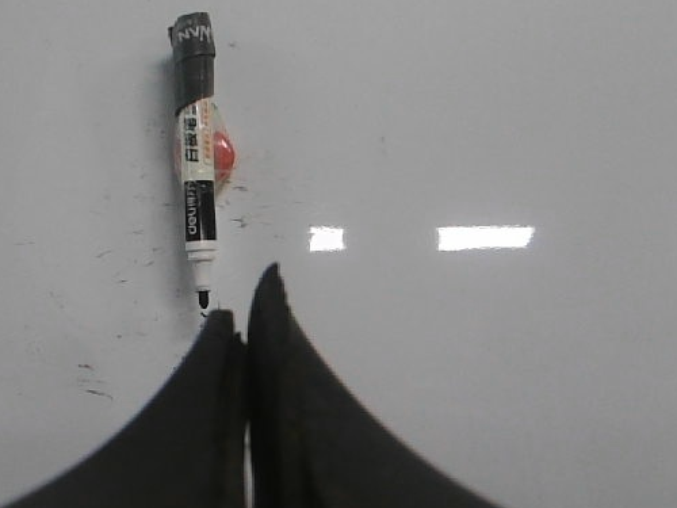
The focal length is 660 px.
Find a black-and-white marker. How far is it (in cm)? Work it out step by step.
Position in the image: (195, 168)
Endpoints: (190, 14), (209, 290)
Size in the image = sqrt((209 - 190)**2 + (290 - 14)**2) = 277 px
Physical size ~ 12.9 cm
Distance from the camera = focal length * physical size / size in the image = 660 * 12.9 / 277 = 30.7 cm
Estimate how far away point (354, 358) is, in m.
0.320
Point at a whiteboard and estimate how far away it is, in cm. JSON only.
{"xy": [496, 72], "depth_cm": 33.9}
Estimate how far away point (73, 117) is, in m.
0.339
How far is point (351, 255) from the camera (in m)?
0.327
